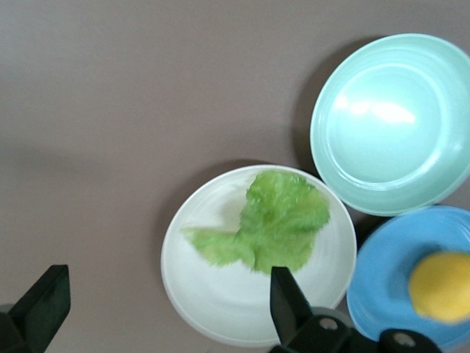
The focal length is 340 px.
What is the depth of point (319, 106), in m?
0.36
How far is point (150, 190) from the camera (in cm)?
39.6
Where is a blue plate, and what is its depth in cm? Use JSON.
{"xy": [378, 302], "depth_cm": 42.5}
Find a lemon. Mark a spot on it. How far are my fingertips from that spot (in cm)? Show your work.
Where the fingertips would meet: pixel (169, 285), depth ~ 16.4 cm
Lemon: pixel (439, 280), depth ~ 37.7 cm
Ahead = object depth - fingertip depth = 37.7 - 16.4 = 21.3 cm
Right of the fingertips ~ 28.7 cm
Down from the fingertips ~ 7.5 cm
Total distance = sqrt(ahead**2 + right**2 + down**2) = sqrt(21.3**2 + 28.7**2 + 7.5**2) = 36.5 cm
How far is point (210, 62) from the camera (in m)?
0.37
